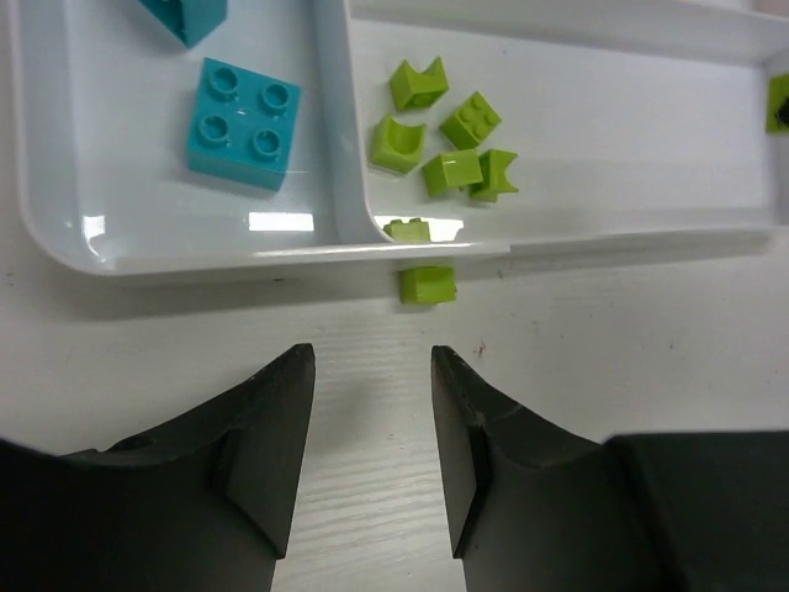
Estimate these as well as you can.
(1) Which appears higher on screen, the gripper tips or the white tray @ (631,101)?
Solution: the white tray @ (631,101)
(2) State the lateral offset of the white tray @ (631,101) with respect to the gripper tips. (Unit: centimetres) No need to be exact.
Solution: 12 centimetres right
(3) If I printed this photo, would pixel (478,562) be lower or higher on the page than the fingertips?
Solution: lower
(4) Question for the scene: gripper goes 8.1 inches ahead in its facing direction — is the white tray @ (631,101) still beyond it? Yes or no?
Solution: no
